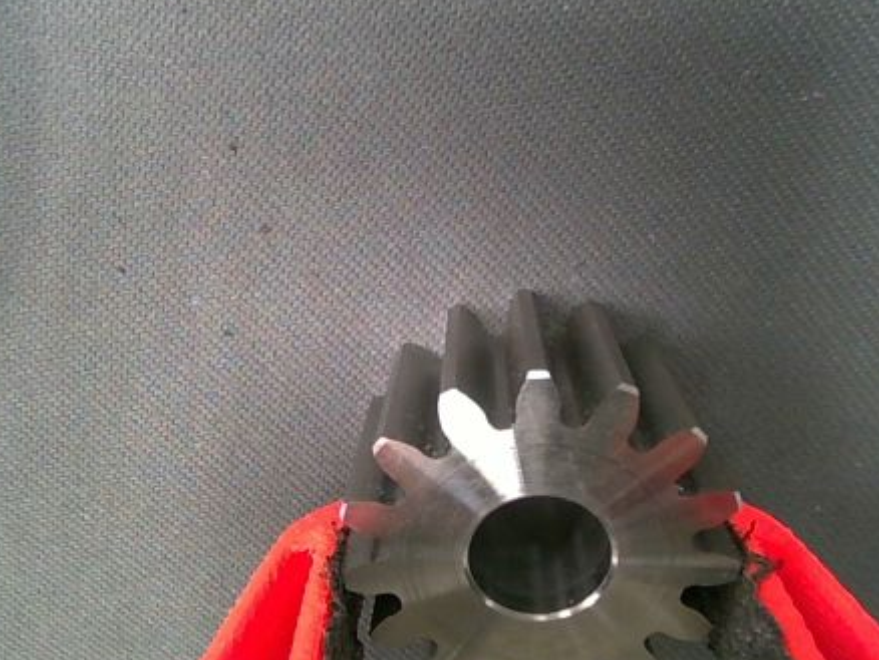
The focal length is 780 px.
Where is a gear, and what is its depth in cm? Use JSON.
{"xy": [540, 546], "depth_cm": 8.4}
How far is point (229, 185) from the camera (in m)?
0.093
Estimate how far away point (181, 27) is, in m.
0.086
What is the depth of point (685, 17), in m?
0.084
